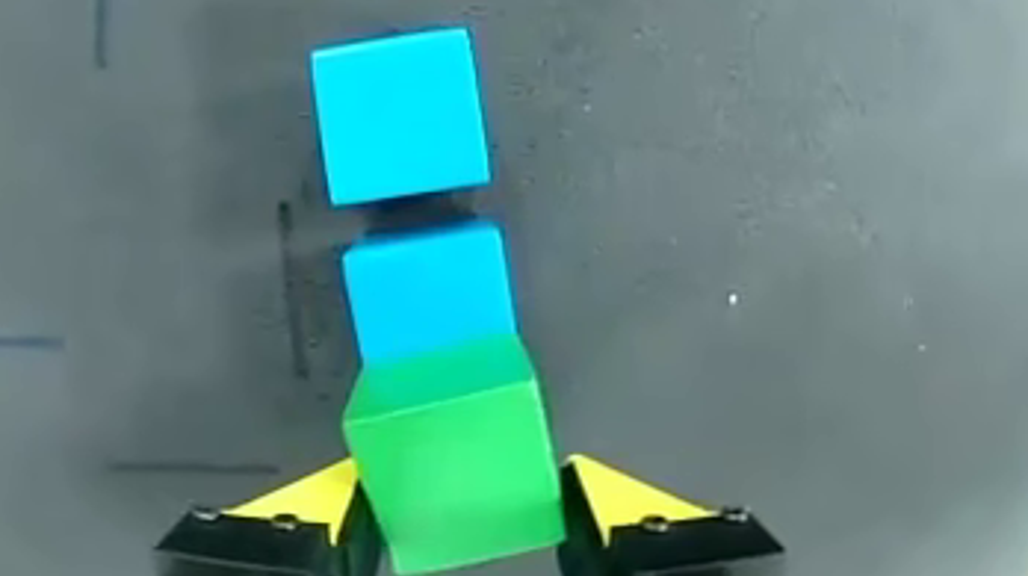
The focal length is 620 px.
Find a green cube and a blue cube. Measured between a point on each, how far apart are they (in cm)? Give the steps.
Green cube: pixel (450, 438), depth ~ 9.1 cm
Blue cube: pixel (397, 98), depth ~ 11.3 cm
Offset across the image ~ 5.7 cm
Depth offset = 11.3 - 9.1 = 2.2 cm
Distance = sqrt(offset across the image**2 + depth offset**2) = sqrt(5.7**2 + 2.2**2) = 6.1 cm
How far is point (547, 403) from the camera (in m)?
0.150
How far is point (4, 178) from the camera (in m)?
0.137
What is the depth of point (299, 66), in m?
0.140
